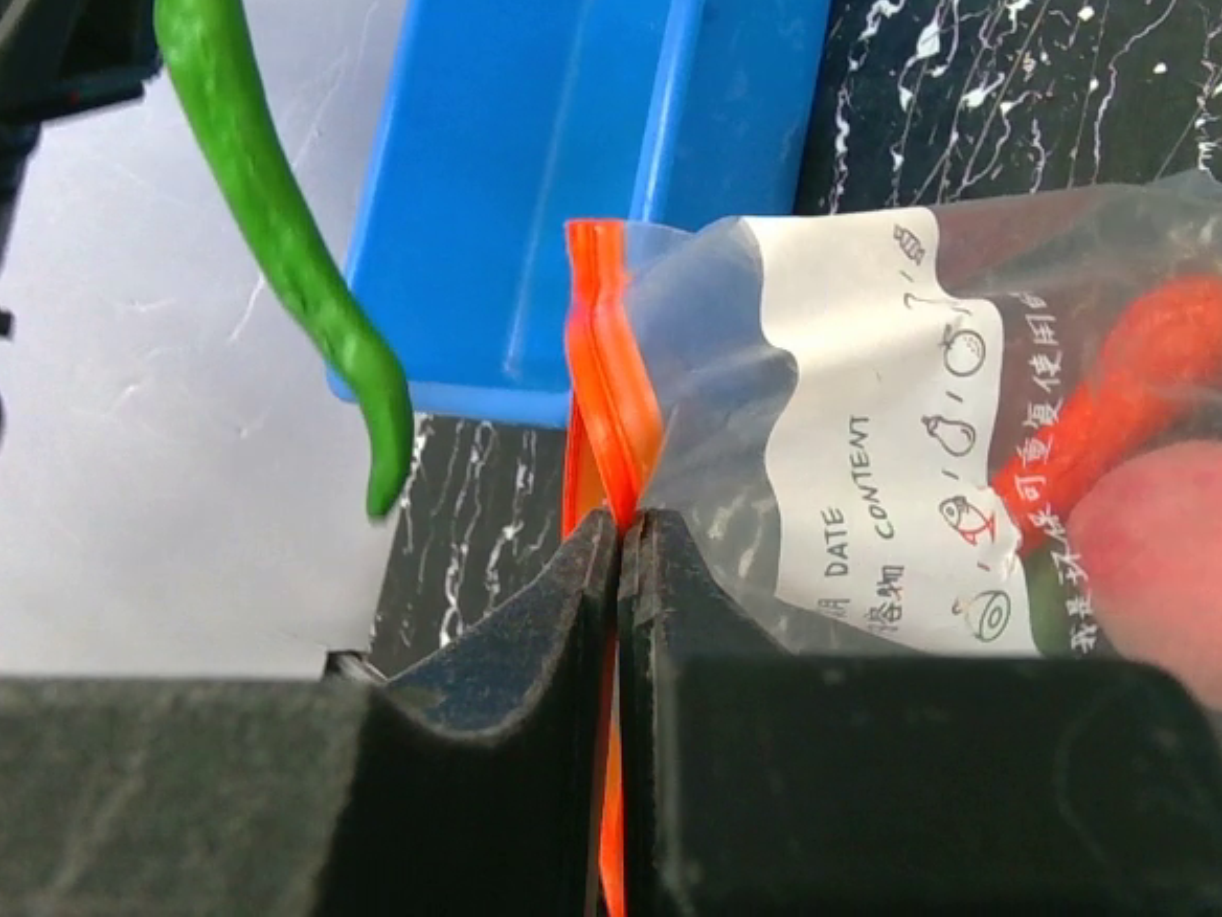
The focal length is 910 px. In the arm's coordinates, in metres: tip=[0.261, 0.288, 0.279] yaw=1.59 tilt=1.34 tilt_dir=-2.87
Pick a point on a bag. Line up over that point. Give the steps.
Bag: at (875, 415)
Where the gripper would land: (1186, 638)
Gap right in the image ≈ 0.017 m, ignoring height (the point only appears left of the landing spot because of the viewpoint)
Gap up in the image ≈ 0.028 m
Image right, in the arm's axes = (cos(yaw), sin(yaw)) = (cos(1.59), sin(1.59)) = (-0.019, 1.000)
Image up, in the arm's axes = (-sin(yaw), cos(yaw)) = (-1.000, -0.019)
Move = gap right · image right + gap up · image up = 0.017 · (-0.019, 1.000) + 0.028 · (-1.000, -0.019) = (-0.028, 0.016) m
New position = tip + move = (0.261, 0.288) + (-0.028, 0.016) = (0.233, 0.304) m
Distance to move = √((-0.028)² + 0.016²) = 0.032 m
Lined up before moving (within 0.02 m)? 0.032 ≥ 0.02, so no
